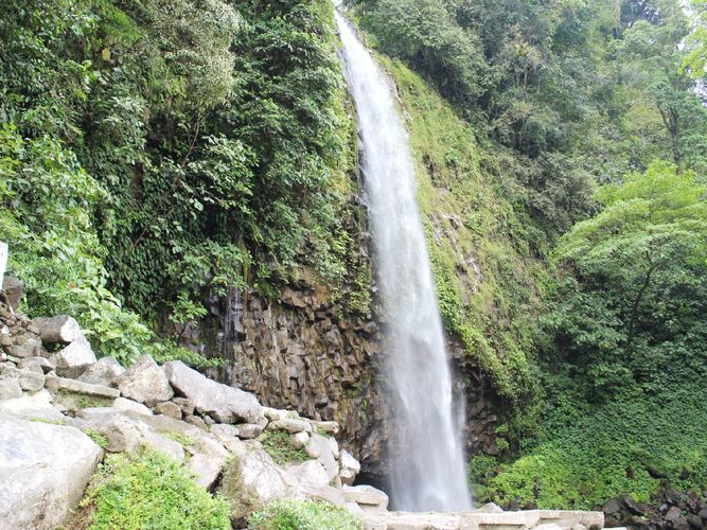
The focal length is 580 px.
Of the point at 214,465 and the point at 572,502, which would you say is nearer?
the point at 214,465

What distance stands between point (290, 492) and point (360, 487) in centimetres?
222

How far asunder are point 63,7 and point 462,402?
9845 millimetres

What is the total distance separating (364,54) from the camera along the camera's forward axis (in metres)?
15.0

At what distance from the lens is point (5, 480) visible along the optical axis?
2.39 m

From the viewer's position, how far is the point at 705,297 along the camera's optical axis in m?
14.9

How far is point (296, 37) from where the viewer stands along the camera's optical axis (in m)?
9.11

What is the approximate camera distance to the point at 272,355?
344 inches

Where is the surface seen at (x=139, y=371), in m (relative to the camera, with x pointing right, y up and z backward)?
(-1.51, -0.75, -4.08)

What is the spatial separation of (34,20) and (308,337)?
18.8 feet

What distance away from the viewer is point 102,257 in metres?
6.28

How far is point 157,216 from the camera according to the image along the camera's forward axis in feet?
24.6

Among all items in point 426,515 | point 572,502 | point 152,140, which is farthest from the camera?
point 572,502

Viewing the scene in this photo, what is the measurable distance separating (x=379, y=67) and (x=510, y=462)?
10.3 metres

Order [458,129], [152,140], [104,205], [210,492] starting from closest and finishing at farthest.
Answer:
[210,492] → [104,205] → [152,140] → [458,129]

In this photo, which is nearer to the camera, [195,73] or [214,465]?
[214,465]

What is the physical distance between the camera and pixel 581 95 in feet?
67.9

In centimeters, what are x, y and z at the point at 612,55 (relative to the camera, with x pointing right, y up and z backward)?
(1159, 938, -2618)

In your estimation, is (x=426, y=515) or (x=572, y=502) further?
(x=572, y=502)

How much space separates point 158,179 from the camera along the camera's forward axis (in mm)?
7667

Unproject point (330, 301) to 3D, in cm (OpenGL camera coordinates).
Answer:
(-39, -62, -978)

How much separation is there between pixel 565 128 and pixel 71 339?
60.8 feet

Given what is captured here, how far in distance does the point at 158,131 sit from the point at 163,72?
34.7 inches
